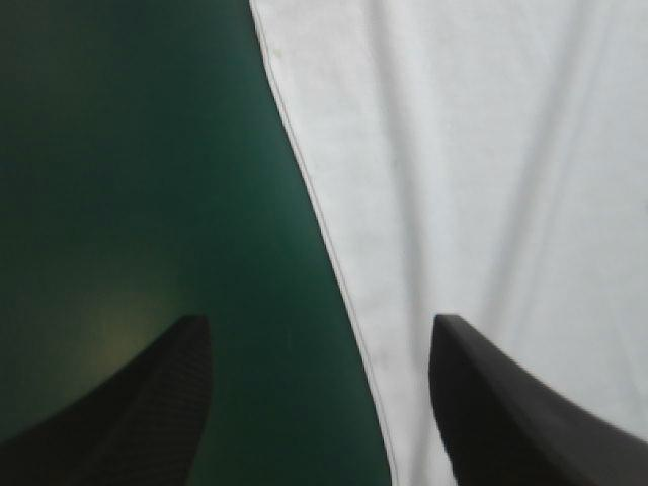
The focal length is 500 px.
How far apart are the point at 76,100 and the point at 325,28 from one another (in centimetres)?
14.9

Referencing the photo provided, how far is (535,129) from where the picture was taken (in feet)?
0.932

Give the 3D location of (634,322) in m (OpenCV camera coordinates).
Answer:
(0.171, 0.057, 0.276)

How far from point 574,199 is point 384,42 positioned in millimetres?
139

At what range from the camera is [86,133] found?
0.288 m

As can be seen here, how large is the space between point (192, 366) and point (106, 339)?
20.0cm

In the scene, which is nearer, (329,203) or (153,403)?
(153,403)

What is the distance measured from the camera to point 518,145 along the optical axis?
0.929ft

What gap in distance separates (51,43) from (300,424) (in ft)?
0.850

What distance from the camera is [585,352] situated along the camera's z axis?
10.81 inches

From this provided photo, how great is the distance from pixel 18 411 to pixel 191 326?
232 mm

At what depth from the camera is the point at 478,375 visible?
3.54 inches

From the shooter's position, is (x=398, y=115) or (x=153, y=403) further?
(x=398, y=115)

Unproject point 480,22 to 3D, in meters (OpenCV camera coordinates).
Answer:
(0.092, -0.112, 0.290)

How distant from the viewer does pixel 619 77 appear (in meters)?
0.287

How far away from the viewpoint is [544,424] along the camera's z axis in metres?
0.073

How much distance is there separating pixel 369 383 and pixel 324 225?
0.295 ft

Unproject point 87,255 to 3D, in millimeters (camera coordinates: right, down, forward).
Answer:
(-130, 21, 282)

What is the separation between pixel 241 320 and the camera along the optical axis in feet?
0.915

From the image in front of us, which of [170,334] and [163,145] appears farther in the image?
[163,145]

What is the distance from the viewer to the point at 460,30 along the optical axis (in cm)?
28.9
